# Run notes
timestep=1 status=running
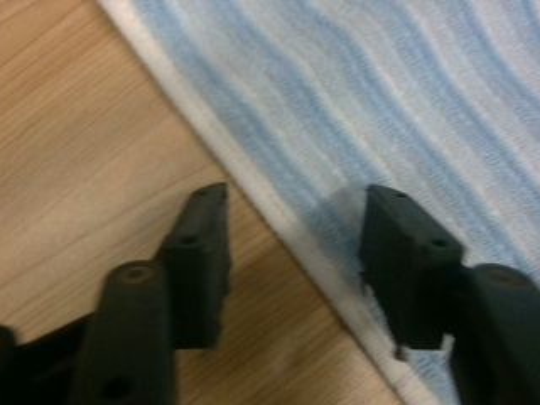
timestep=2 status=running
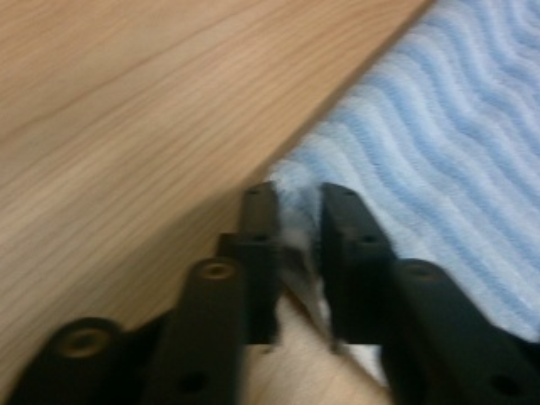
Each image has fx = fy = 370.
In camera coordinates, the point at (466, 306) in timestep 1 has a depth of 7 cm.
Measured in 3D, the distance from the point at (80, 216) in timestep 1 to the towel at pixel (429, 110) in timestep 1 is 12 cm.
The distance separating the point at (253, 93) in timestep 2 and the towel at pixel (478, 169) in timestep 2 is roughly 9 cm.
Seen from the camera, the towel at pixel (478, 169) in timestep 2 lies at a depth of 14 cm.
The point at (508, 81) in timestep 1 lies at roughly 13 cm from the camera.
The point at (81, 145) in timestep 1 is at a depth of 12 cm.
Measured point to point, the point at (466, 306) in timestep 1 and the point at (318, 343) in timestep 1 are 6 cm apart.
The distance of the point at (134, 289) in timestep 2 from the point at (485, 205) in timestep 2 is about 13 cm.
